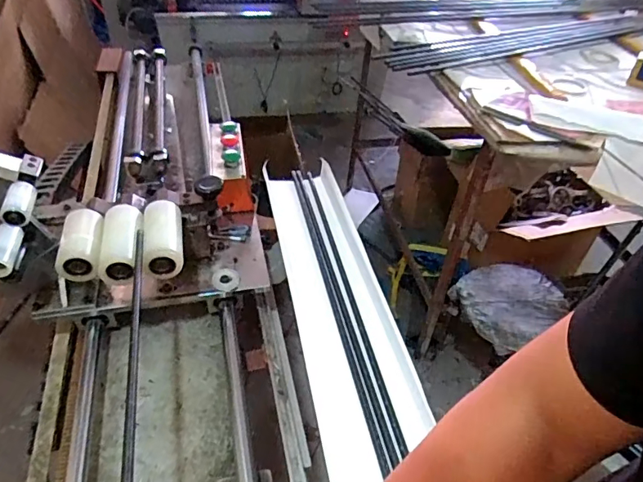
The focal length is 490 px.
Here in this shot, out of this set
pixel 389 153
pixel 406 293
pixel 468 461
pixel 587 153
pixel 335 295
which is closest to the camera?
pixel 468 461

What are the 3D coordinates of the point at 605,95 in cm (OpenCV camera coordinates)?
(66.6, -34.1, 116.2)

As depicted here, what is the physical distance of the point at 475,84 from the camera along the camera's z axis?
1.172 metres

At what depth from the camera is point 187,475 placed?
71.9 centimetres

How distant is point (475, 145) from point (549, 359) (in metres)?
1.716

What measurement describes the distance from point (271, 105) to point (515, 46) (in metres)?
1.742

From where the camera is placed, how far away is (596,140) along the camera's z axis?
3.216 ft

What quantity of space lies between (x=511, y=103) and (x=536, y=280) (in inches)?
21.80

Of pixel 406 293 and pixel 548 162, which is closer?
pixel 548 162

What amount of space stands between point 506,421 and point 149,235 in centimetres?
57.0

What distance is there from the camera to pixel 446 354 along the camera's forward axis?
1.700 metres

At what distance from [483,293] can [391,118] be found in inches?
36.78

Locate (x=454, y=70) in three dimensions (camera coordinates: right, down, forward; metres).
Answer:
(0.323, -0.413, 1.194)

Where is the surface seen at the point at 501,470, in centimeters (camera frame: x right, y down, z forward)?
(11.9, 15.1, 32.6)

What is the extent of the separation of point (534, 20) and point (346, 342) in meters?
1.263

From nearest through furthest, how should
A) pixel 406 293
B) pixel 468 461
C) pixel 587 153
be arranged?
pixel 468 461 → pixel 587 153 → pixel 406 293

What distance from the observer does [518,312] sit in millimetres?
1305

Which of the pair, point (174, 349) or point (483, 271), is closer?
point (174, 349)

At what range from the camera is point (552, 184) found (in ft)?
6.047

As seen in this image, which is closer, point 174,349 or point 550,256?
point 174,349

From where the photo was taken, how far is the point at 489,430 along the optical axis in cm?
32.9

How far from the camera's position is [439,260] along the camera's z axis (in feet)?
5.683

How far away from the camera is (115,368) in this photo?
843 millimetres
